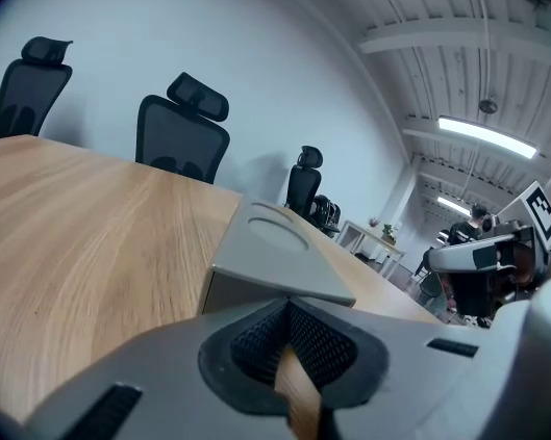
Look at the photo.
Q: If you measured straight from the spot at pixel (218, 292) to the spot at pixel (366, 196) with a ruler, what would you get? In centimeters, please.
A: 297.5 cm.
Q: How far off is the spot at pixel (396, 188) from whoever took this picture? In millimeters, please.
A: 2913 mm.
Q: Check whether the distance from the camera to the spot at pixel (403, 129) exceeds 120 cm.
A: Yes.
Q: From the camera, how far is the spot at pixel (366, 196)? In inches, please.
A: 99.5 in.
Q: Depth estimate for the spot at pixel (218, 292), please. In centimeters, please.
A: 9.2 cm.
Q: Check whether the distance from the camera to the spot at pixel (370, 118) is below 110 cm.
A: No.
